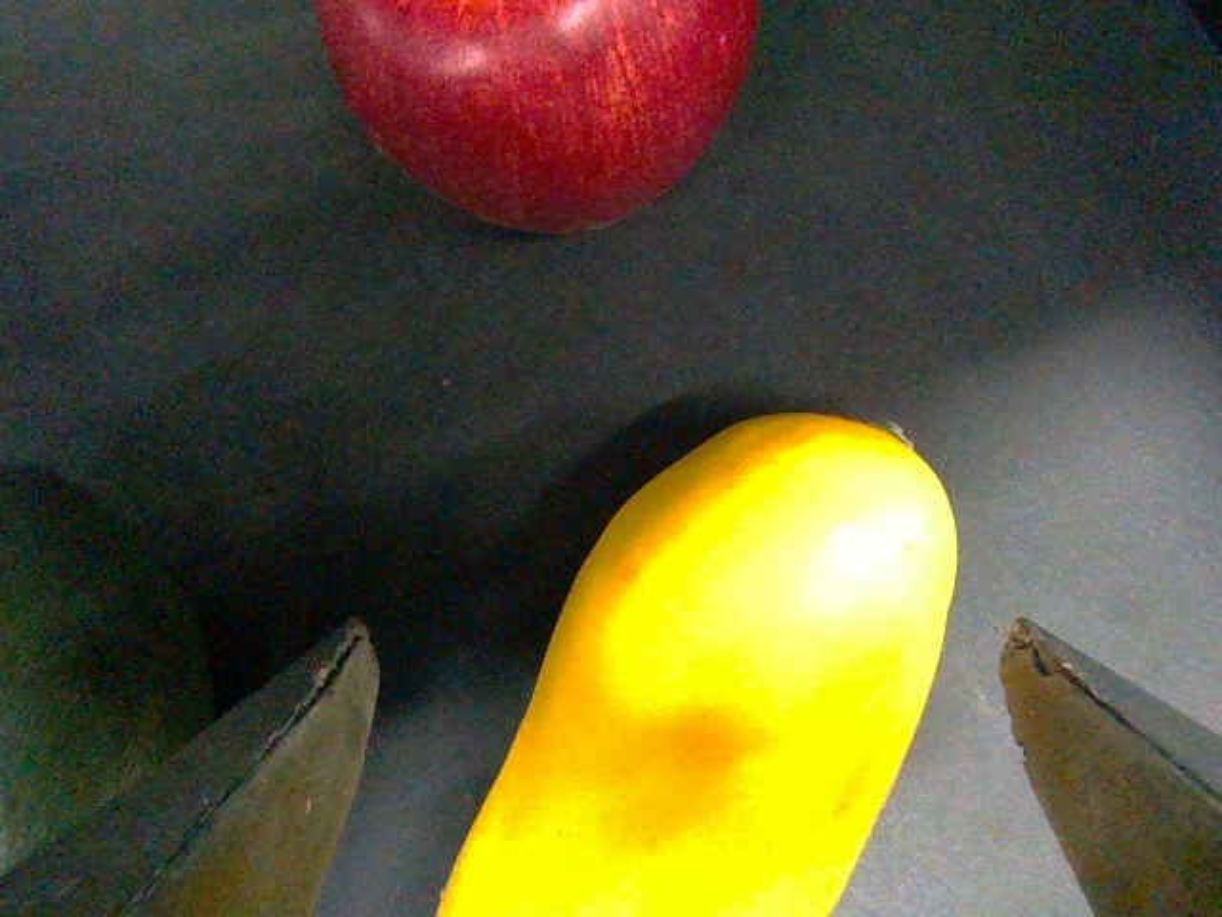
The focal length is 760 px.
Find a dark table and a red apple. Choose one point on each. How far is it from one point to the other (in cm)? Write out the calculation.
Dark table: at (1070, 230), depth: about 17.4 cm
Red apple: at (539, 96), depth: about 12.3 cm
Difference in the image plane: about 11.8 cm
Depth difference = 17.4 - 12.3 = 5.1 cm
Straight-line distance = sqrt(difference in the image plane^2 + depth difference^2) = sqrt(11.8^2 + 5.1^2) = 12.9 cm
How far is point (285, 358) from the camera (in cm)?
17.0
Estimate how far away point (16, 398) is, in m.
0.168
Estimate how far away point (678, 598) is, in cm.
11.1
